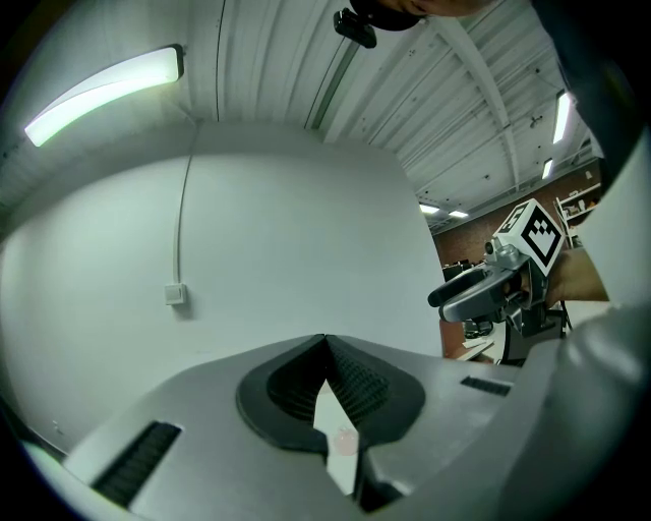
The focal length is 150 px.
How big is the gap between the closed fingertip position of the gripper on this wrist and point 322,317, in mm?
713

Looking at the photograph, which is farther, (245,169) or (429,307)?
(429,307)

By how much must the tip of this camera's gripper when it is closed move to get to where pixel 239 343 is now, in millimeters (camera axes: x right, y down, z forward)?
(-399, 324, 486)

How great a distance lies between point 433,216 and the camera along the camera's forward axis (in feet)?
13.07

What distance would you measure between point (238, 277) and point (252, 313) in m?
0.18

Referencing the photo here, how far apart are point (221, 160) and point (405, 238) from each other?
1.48 m

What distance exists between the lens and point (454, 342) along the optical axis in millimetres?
1148

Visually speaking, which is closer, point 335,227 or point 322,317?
point 322,317

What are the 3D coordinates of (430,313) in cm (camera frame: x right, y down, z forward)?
(90.0, 45.9, 113.0)

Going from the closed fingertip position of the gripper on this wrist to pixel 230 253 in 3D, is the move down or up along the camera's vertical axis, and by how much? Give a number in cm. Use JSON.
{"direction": "up", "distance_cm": 8.6}

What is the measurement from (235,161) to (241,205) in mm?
353

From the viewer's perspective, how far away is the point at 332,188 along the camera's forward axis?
103.1 cm

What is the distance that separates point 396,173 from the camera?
1.46m

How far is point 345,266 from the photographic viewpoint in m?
0.91

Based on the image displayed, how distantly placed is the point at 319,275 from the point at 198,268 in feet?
2.01

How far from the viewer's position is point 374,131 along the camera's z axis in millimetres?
1291

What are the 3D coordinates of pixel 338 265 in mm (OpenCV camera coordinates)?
(73, 27, 892)

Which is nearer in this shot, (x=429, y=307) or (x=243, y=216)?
(x=243, y=216)

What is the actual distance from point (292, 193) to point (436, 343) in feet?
5.47

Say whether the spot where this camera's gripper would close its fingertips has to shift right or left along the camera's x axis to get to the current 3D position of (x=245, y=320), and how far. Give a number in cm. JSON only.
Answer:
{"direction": "left", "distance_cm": 37.5}

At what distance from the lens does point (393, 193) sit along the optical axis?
131.8 centimetres

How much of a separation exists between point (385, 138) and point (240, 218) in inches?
67.84

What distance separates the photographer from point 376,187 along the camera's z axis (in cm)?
124.2

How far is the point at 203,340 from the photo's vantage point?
21.09 inches

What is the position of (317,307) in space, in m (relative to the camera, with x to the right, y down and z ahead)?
(-0.040, 0.248, 0.781)

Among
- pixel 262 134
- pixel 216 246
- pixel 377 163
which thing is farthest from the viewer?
pixel 377 163

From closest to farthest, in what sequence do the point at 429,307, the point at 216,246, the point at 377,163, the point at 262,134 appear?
the point at 216,246, the point at 262,134, the point at 429,307, the point at 377,163
